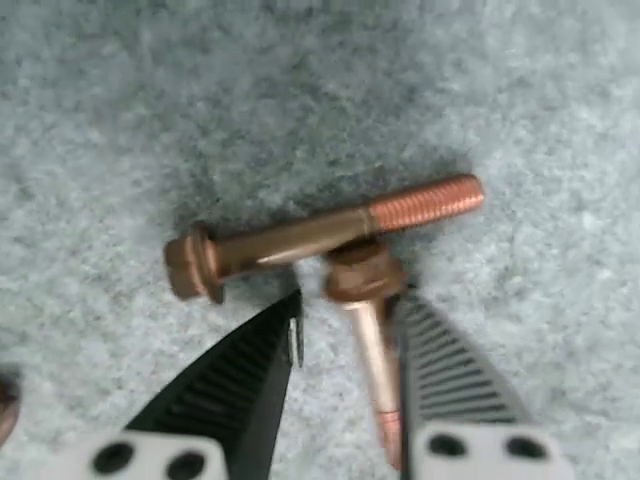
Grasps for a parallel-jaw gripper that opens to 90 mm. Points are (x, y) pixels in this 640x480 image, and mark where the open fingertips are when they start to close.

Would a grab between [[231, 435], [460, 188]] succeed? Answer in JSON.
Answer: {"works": false, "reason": "slips"}

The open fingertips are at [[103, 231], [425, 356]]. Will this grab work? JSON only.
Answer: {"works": true}

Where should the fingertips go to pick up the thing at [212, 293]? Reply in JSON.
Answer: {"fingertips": [[116, 239], [444, 270]]}

